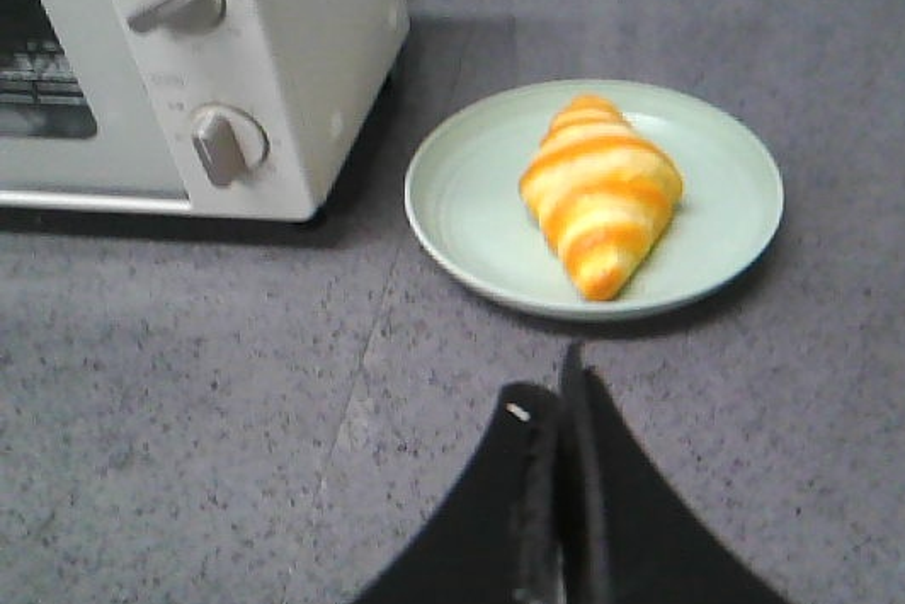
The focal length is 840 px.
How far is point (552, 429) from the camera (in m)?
0.097
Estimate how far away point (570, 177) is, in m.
0.417
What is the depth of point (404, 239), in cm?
45.1
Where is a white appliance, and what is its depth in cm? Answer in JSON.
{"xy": [206, 17], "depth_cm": 34.6}
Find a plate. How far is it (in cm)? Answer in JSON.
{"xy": [470, 218], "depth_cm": 45.5}
